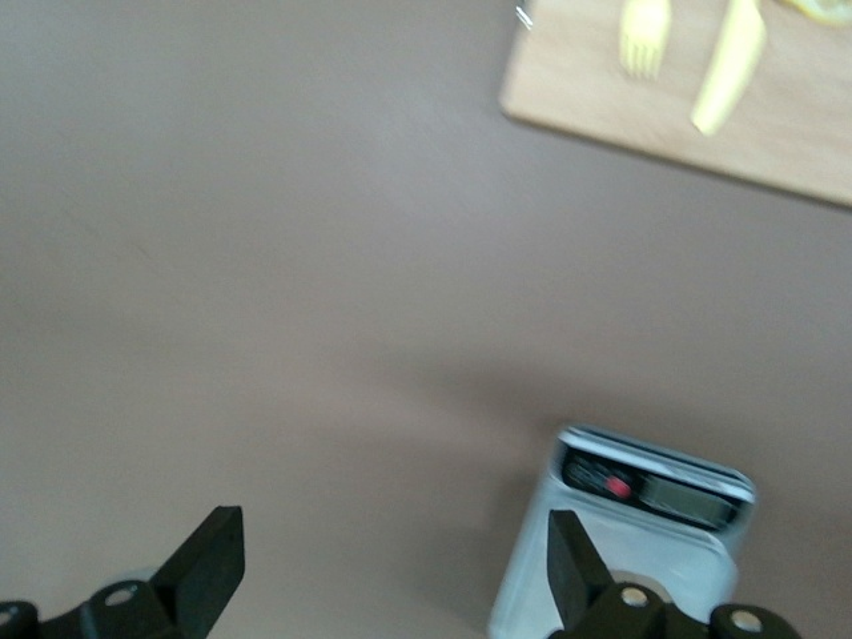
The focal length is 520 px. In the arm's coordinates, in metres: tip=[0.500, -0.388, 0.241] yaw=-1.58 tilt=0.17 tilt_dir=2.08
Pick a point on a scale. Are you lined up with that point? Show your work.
Scale: pixel (663, 513)
Spot straight below the gripper: (463, 349)
Offset right in the image: about 0.147 m
Offset up in the image: about -0.113 m
Image right, in the arm's axes = (cos(yaw), sin(yaw)) = (cos(-1.58), sin(-1.58)) = (-0.009, -1.000)
Image up, in the arm's axes = (-sin(yaw), cos(yaw)) = (1.000, -0.009)
Move = offset right * image right + offset up * image up = 0.147 * (-0.009, -1.000) + (-0.113) * (1.000, -0.009) = (-0.114, -0.146) m
New position = tip + move = (0.500, -0.388) + (-0.114, -0.146) = (0.386, -0.534) m
Distance to move = sqrt((-0.114)^2 + (-0.146)^2) = 0.185 m
Lined up (within 0.02 m)? 0.185 >= 0.02, so no
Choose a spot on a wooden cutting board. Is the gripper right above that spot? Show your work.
Wooden cutting board: pixel (786, 139)
Spot straight below the gripper: (463, 349)
Offset right in the image: about 0.218 m
Offset up in the image: about 0.149 m
Image right, in the arm's axes = (cos(yaw), sin(yaw)) = (cos(-1.58), sin(-1.58)) = (-0.009, -1.000)
Image up, in the arm's axes = (-sin(yaw), cos(yaw)) = (1.000, -0.009)
Move = offset right * image right + offset up * image up = 0.218 * (-0.009, -1.000) + 0.149 * (1.000, -0.009) = (0.147, -0.219) m
New position = tip + move = (0.500, -0.388) + (0.147, -0.219) = (0.647, -0.607) m
Distance to move = sqrt(0.147^2 + (-0.219)^2) = 0.264 m
Lined up (within 0.02 m)? 0.264 >= 0.02, so no
